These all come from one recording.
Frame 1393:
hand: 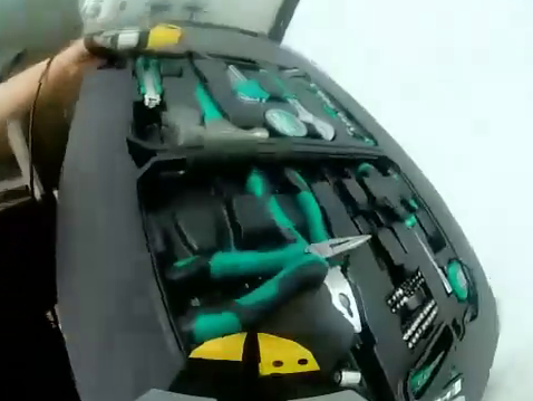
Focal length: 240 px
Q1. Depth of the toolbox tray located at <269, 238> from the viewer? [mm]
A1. 174 millimetres

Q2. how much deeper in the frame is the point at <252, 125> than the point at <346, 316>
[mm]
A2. 101 millimetres

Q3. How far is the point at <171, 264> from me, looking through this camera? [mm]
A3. 132 millimetres

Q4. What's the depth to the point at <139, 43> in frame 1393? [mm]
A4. 278 millimetres

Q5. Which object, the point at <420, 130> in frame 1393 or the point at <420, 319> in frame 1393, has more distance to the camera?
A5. the point at <420, 130> in frame 1393

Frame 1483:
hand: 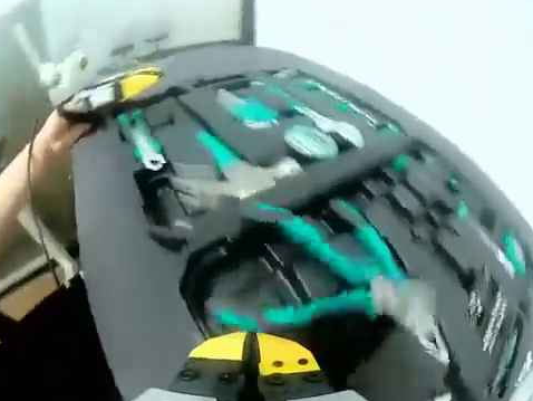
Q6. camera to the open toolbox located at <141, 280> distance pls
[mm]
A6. 155 millimetres

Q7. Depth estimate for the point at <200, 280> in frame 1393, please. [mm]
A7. 133 millimetres

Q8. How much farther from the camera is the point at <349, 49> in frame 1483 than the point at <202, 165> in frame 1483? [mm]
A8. 355 millimetres

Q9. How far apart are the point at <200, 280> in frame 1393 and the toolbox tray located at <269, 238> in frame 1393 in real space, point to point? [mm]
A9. 62 millimetres

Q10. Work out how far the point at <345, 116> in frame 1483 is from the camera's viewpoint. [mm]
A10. 308 millimetres

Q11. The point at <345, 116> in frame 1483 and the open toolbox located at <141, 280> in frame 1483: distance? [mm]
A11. 316 millimetres

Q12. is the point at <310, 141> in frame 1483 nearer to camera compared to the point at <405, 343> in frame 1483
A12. no

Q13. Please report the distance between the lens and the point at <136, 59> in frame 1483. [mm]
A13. 659 millimetres

